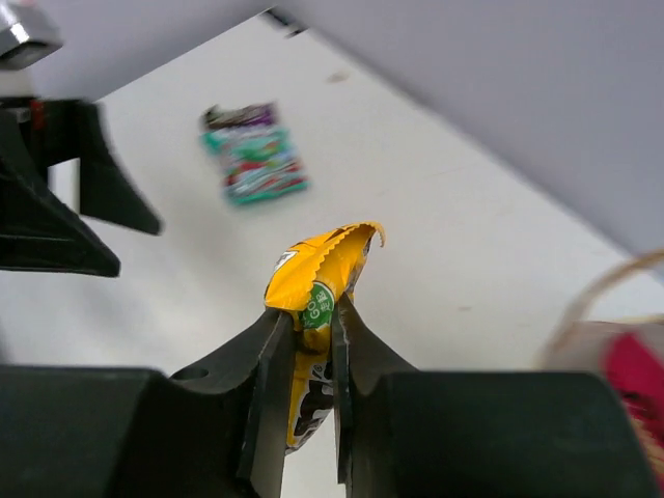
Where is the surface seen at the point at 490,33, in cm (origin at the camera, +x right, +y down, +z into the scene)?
(20.7, -29.0, 52.6)

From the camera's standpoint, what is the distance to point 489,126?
629 millimetres

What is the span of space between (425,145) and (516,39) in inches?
7.12

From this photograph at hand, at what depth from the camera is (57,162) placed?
1.009 feet

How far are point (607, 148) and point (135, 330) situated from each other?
636 mm

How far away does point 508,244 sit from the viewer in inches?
21.18

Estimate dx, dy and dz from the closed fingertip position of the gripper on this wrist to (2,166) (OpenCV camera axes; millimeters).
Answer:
(-186, -68, 85)

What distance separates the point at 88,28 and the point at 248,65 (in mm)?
270

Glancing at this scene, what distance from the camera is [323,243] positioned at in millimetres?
146

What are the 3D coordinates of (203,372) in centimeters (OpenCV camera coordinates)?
(-2.4, 2.2, 7.6)

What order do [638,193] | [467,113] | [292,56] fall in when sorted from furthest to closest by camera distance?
[292,56]
[467,113]
[638,193]

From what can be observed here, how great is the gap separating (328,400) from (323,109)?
0.622 metres

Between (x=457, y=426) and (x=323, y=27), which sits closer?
(x=457, y=426)

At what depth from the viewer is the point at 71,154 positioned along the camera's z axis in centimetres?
31.7

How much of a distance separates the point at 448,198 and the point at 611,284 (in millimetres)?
230

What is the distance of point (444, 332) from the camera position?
490 mm

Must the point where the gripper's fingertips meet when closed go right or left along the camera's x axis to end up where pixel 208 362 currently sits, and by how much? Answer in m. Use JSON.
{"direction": "left", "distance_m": 0.019}

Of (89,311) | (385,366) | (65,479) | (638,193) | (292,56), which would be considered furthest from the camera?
(292,56)

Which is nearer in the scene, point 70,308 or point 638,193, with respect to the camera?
point 638,193

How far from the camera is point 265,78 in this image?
73.0 cm

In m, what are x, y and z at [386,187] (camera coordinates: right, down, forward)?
(0.079, -0.100, 0.596)

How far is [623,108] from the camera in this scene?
45.0cm

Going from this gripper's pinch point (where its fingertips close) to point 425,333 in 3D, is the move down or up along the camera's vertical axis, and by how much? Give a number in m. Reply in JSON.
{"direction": "down", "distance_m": 0.078}

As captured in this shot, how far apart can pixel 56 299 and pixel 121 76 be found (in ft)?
1.506

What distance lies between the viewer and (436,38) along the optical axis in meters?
0.607

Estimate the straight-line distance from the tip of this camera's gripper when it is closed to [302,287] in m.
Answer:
0.023

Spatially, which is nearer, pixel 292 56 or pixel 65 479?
pixel 65 479
